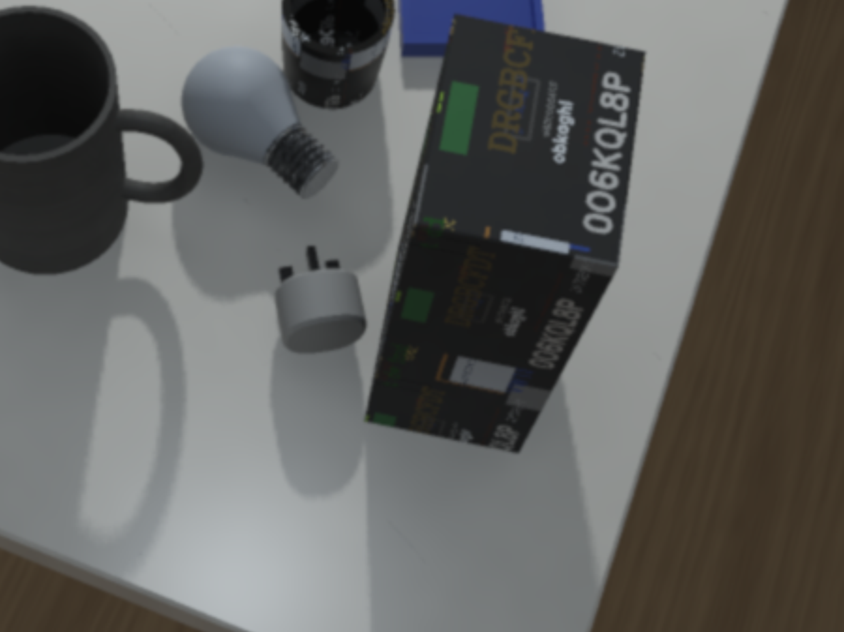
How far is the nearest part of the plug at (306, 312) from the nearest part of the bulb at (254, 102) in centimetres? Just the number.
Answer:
2.8
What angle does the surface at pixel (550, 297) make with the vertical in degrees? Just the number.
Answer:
0
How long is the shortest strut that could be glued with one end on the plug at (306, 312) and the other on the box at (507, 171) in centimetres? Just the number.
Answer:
0.7
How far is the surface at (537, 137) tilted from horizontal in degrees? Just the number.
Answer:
0
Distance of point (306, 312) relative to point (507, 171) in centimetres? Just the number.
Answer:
17.6
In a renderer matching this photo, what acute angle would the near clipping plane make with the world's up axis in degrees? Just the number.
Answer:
66
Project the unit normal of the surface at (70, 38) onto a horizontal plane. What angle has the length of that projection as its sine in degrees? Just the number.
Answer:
90
